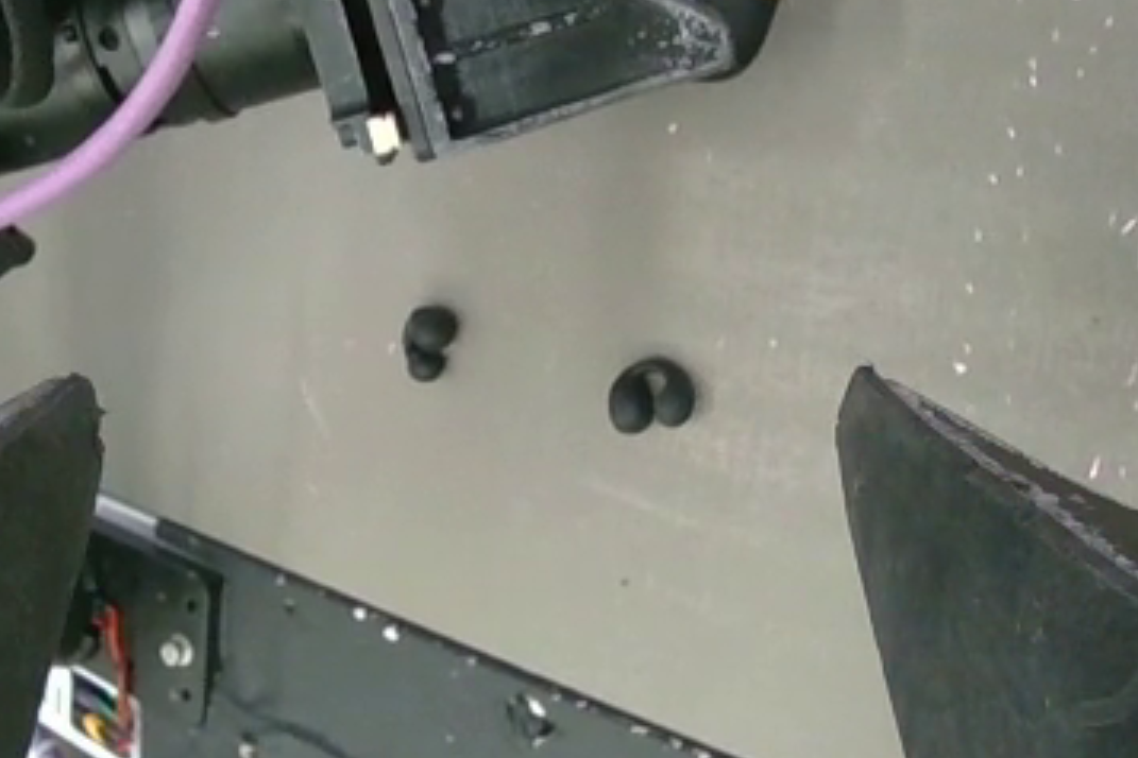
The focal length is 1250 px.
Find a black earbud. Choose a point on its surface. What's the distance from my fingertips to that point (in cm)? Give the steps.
Where the fingertips would meet: at (468, 409), depth ≈ 14.9 cm
Black earbud: at (651, 390), depth ≈ 39.2 cm
Ahead = object depth - fingertip depth = 39.2 - 14.9 = 24.3 cm
Right of the fingertips ≈ 5.1 cm
Down from the fingertips ≈ 2.7 cm
Total distance = √(ahead² + right² + down²) = √(24.3² + 5.1² + 2.7²) = 25.0 cm
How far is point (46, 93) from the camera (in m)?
0.317
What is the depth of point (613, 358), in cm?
40.7
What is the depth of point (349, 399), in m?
0.481
